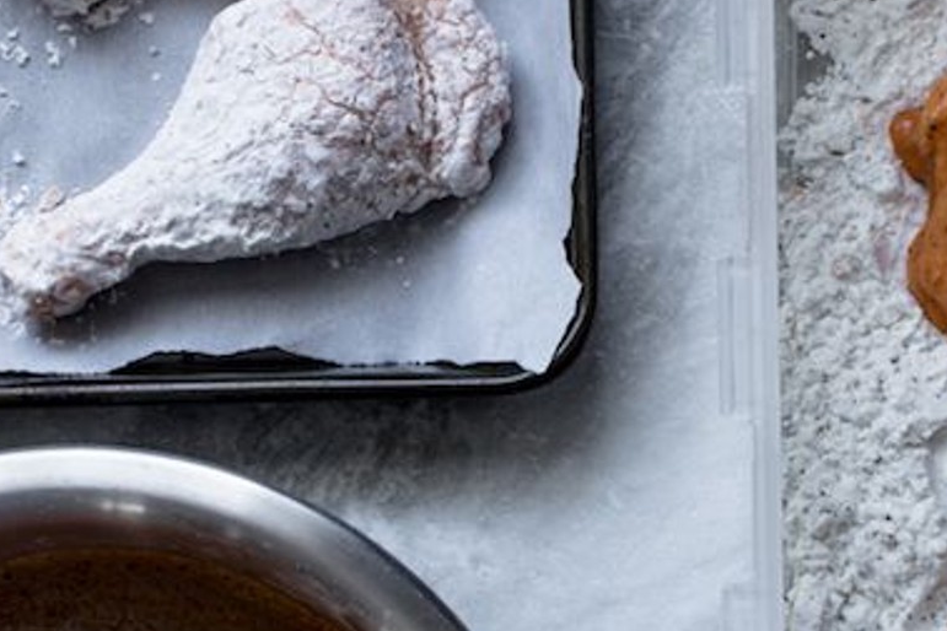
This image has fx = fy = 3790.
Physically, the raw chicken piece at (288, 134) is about 125mm in length.
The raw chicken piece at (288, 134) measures 58mm across.
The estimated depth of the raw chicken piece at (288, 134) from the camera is 864mm.
